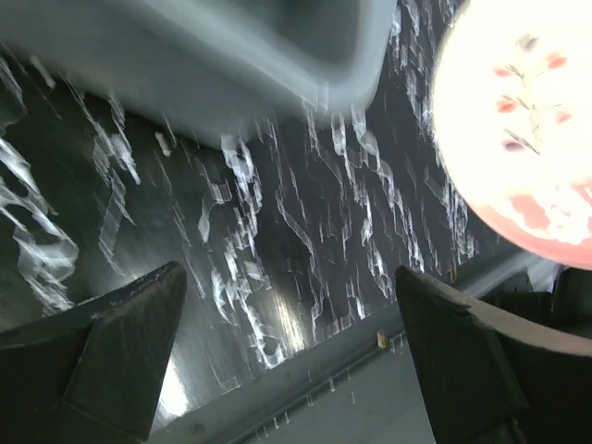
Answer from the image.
Relative to the gripper, the large grey plastic bin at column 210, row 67 is on the left.
The left/right gap between the gripper fingers and the cream-and-pink plate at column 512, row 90 measures 14.0 centimeters right.
The forward offset of the large grey plastic bin from the gripper's fingertips along the gripper's pointing direction is 9.0 centimeters.
The gripper's remaining advance to be level with the cream-and-pink plate is 13.4 centimeters.
